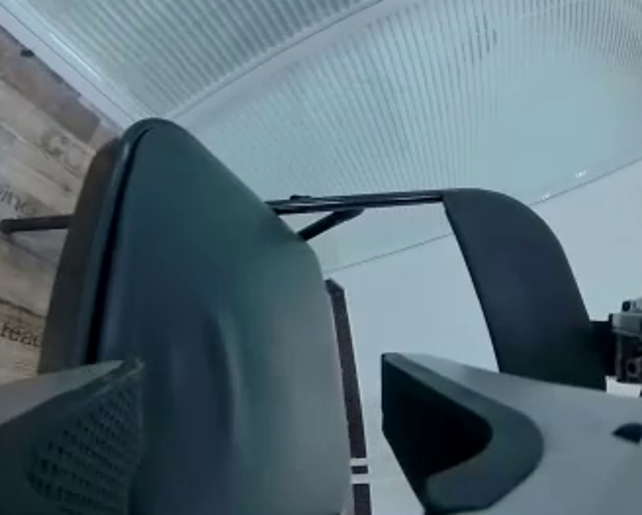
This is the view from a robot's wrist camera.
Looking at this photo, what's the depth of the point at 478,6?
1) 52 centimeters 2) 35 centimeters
1) 52 centimeters
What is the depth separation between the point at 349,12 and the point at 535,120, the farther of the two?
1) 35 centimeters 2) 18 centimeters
1) 35 centimeters
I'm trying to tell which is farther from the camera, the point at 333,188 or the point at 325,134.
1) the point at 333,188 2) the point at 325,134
1) the point at 333,188
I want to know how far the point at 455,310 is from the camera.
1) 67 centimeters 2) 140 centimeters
2) 140 centimeters
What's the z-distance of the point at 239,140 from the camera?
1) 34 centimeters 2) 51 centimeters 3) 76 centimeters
3) 76 centimeters
